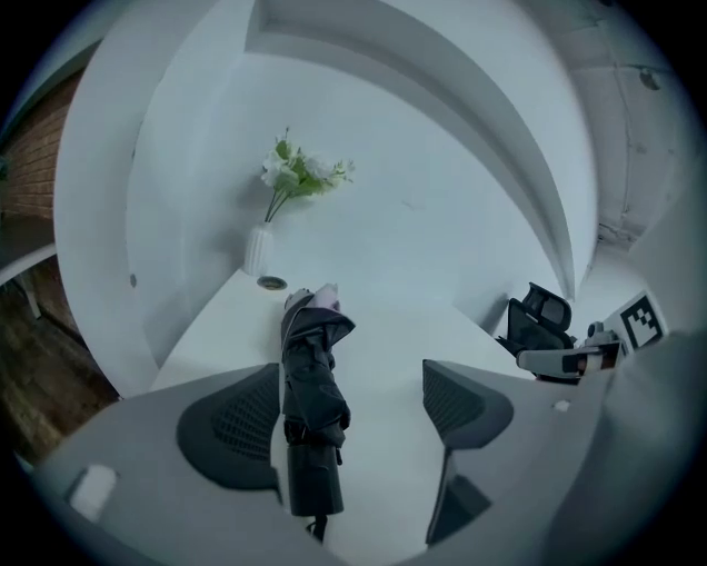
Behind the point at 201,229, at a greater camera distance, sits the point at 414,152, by 6.0 cm.
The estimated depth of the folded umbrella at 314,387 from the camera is 11.8 cm.
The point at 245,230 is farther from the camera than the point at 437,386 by 29.7 cm.
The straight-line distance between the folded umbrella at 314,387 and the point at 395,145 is 53.7 cm.
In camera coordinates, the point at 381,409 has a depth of 16.8 cm.
